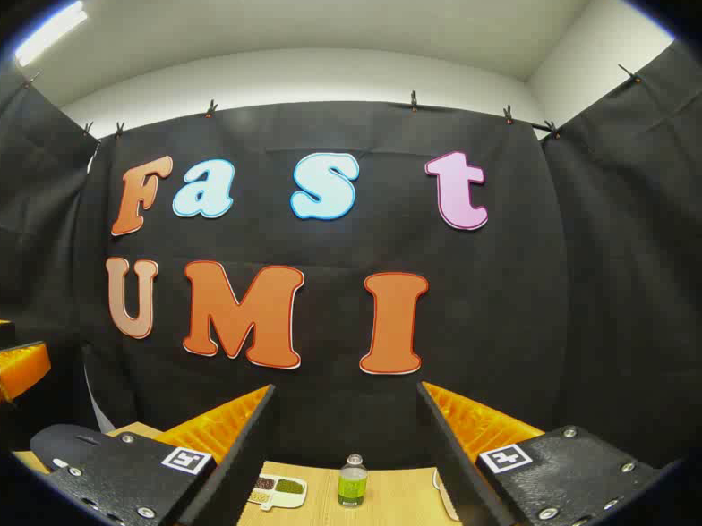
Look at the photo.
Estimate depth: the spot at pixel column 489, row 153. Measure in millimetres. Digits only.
930
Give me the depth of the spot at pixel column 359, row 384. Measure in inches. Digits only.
28.4
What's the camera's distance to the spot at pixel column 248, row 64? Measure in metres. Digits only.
1.710
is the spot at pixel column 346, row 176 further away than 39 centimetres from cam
yes
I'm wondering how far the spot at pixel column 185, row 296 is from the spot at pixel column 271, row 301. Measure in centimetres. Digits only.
27.6
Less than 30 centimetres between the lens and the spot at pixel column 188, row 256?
no
